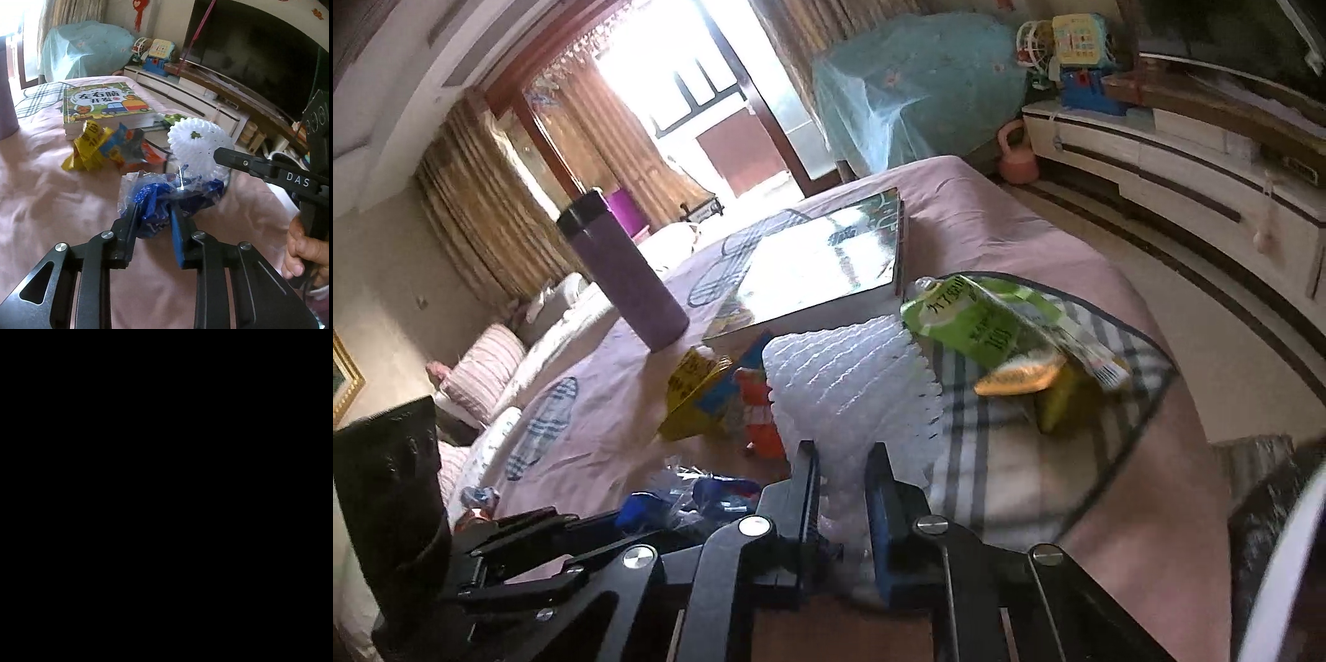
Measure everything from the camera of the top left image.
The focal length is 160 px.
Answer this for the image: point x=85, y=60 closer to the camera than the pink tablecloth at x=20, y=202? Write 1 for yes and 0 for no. 0
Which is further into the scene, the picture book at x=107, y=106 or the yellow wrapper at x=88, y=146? The picture book
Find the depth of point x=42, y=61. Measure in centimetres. 111.7 centimetres
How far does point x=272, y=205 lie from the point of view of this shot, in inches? 8.3 inches
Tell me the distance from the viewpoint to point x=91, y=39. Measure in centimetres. 102.8 centimetres
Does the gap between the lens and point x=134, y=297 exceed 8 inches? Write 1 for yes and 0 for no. 0
